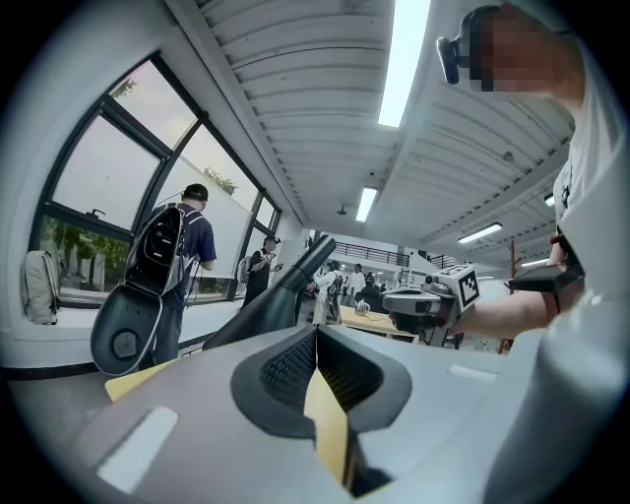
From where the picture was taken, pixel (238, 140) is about 1.60 m away.
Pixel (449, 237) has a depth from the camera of 3.10 m.
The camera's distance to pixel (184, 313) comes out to 1.30 m.
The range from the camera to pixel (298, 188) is 3.07 m.
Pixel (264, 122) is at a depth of 1.55 m.
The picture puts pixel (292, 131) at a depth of 1.67 m.
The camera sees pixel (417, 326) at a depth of 0.25 m.
